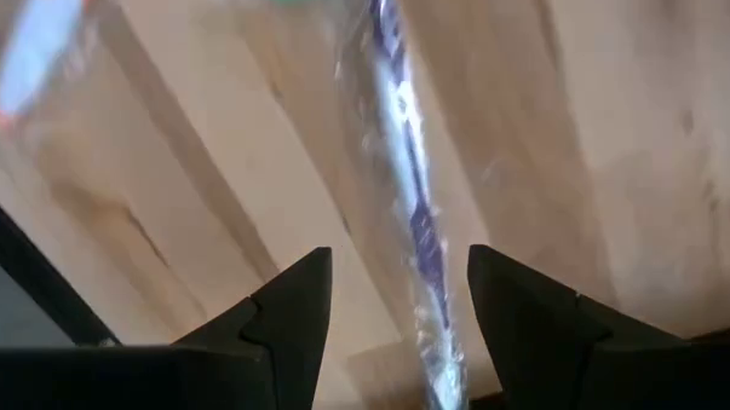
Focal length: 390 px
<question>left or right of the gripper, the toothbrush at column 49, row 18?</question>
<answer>left</answer>
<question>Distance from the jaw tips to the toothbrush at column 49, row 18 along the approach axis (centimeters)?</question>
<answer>4.8</answer>
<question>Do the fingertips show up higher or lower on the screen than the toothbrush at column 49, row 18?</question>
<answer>lower</answer>
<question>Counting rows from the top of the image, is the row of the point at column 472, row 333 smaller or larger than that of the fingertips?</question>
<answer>larger</answer>
